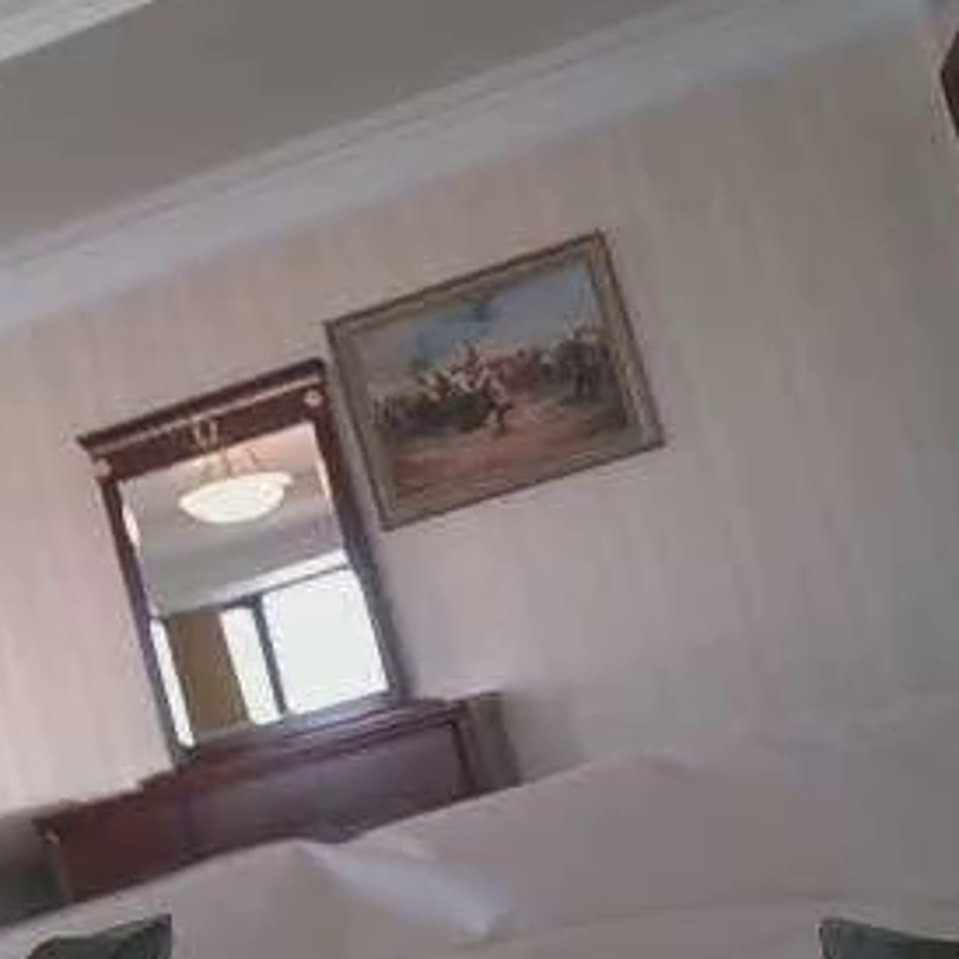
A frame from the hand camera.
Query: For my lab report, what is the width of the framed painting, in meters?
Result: 0.79 metres
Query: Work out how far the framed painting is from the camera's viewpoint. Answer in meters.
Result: 3.72 metres
